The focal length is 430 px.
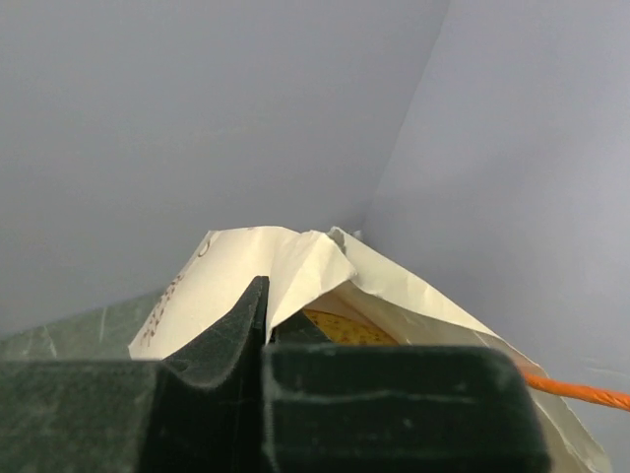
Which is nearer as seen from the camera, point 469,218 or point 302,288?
point 302,288

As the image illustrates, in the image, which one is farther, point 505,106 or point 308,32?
point 505,106

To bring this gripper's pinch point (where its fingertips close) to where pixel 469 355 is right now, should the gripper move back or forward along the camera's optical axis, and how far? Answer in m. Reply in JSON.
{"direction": "back", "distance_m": 0.114}

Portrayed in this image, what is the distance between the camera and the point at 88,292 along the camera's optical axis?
25.59 inches

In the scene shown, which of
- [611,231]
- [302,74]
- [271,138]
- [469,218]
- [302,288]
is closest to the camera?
[302,288]

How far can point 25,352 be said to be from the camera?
1.981ft

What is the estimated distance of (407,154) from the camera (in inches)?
30.02

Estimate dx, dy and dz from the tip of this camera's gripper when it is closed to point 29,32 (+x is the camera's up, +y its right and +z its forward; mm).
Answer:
(211, -255, 234)

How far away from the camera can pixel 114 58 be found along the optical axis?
17.25 inches

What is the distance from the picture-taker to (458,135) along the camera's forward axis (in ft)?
2.166

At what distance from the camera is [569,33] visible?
1.629 feet

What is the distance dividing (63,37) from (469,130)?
533 millimetres

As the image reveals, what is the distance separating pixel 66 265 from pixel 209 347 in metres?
0.612

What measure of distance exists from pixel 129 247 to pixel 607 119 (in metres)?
0.640

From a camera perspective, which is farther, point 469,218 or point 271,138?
point 469,218

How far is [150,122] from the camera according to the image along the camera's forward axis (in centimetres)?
51.0

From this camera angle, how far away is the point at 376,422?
31 mm

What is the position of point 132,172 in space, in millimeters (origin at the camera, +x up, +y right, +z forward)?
(83, -240, 546)

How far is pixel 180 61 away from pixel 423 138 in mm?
414

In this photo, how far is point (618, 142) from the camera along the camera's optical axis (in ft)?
1.587

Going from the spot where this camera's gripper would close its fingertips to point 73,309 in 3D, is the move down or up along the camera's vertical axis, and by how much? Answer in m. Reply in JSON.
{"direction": "down", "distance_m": 0.100}

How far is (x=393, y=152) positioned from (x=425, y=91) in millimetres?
132

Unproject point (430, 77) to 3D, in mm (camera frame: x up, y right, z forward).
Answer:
(248, 179, 676)

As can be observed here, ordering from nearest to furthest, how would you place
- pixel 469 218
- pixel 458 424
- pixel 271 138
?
pixel 458 424 < pixel 271 138 < pixel 469 218

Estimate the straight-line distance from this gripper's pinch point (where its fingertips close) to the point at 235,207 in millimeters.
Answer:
559

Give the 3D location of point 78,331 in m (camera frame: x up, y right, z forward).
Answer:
(-0.150, -0.373, 0.648)

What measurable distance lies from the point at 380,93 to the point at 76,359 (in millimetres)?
619
